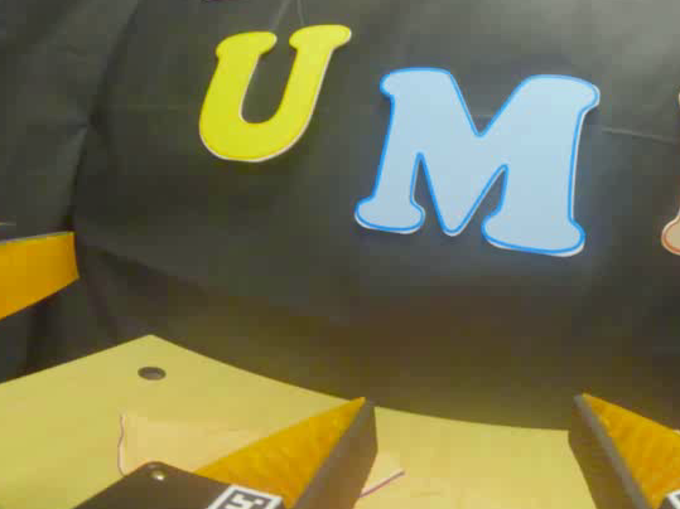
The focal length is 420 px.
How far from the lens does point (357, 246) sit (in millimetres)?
634

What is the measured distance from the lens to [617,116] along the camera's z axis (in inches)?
17.96

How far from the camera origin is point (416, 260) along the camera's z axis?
59.8 centimetres

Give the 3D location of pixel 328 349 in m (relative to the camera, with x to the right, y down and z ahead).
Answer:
(-0.026, 0.181, 0.671)

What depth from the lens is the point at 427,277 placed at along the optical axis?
0.594 m

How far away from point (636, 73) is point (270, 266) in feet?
2.316

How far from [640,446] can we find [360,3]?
834mm

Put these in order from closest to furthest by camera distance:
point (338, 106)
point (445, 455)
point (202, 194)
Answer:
point (445, 455) < point (338, 106) < point (202, 194)

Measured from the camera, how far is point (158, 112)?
78.5 cm

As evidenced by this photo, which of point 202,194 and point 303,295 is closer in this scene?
point 303,295

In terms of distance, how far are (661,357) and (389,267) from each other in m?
0.477

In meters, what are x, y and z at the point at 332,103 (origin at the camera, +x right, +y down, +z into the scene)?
(-0.027, -0.288, 0.651)

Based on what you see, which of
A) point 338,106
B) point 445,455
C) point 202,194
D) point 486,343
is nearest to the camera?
point 445,455

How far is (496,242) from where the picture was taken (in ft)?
1.789

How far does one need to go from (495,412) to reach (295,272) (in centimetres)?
42.3

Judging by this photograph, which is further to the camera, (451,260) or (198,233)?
(198,233)

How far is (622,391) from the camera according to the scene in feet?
1.657

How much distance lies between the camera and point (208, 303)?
75.2 centimetres

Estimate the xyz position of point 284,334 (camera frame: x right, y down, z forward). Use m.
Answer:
(-0.104, 0.157, 0.699)

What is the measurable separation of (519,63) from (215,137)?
573 millimetres

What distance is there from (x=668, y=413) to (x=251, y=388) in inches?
29.10

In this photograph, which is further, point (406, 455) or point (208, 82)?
point (208, 82)

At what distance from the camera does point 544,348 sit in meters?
0.541
